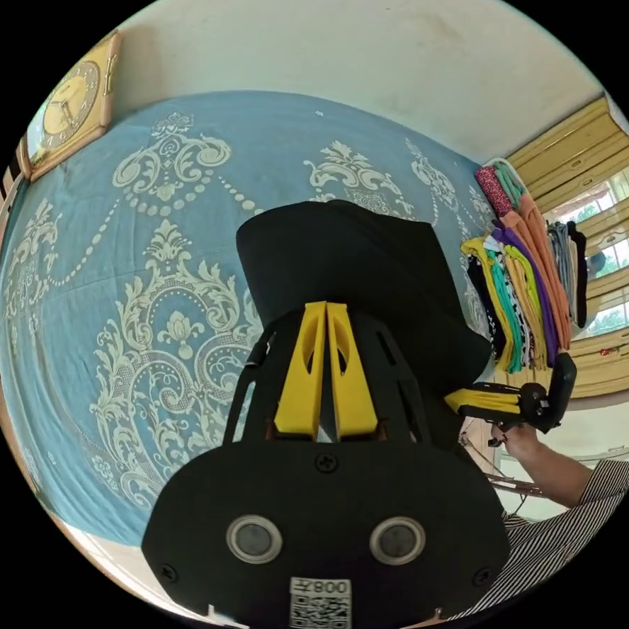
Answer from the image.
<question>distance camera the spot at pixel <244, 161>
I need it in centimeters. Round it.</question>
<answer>29</answer>
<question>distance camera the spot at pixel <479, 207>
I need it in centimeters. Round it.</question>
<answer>62</answer>
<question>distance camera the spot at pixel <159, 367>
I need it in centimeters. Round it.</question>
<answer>20</answer>
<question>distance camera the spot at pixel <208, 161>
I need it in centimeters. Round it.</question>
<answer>27</answer>
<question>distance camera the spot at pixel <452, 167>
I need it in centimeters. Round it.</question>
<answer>62</answer>
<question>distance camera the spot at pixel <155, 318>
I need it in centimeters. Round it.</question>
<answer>21</answer>
